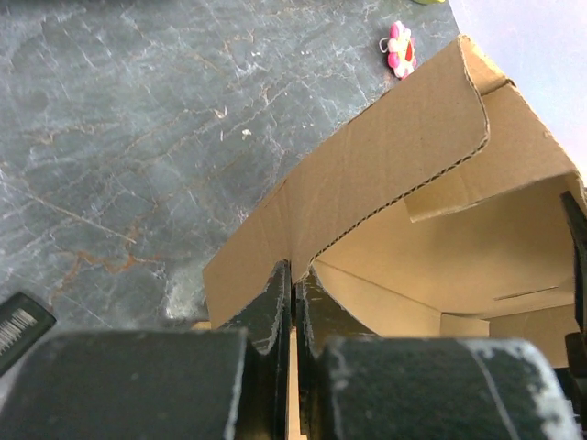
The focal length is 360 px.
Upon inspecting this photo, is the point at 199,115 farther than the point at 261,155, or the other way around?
the point at 261,155

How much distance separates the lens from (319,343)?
6.8cm

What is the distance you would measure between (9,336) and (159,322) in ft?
0.24

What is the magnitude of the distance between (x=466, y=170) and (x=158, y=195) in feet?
0.60

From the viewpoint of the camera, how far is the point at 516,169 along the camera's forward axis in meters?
0.14

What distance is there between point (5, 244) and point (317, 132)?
0.25 meters

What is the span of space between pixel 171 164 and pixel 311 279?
0.17m

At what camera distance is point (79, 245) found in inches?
7.94

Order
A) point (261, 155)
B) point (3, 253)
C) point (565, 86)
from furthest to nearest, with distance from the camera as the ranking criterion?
point (565, 86), point (261, 155), point (3, 253)

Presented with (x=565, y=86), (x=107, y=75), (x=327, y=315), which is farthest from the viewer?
(x=565, y=86)

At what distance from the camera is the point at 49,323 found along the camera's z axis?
18.0 centimetres

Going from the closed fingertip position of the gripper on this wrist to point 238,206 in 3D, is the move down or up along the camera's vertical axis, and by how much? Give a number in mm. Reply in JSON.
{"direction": "up", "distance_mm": 30}

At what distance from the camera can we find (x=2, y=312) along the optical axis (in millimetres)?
169

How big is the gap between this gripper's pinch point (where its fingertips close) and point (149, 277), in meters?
0.12

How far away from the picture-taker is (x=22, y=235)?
0.19 m

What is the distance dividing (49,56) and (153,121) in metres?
0.07

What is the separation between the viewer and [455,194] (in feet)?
0.54

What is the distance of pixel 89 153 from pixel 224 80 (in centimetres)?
12.0

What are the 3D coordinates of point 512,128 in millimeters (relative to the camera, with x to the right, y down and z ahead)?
(86, -37, 144)

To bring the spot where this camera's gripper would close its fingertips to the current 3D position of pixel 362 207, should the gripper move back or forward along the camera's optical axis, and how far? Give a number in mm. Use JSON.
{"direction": "back", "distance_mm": 35}

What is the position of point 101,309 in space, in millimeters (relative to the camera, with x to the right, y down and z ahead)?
(-112, 50, 203)

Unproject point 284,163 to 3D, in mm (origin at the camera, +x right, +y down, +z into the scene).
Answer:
(-12, -49, 307)

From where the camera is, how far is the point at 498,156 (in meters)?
0.15

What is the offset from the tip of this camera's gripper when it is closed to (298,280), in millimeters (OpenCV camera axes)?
(2, 1, -33)

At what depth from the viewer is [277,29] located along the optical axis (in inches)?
12.99

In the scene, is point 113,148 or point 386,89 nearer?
point 113,148
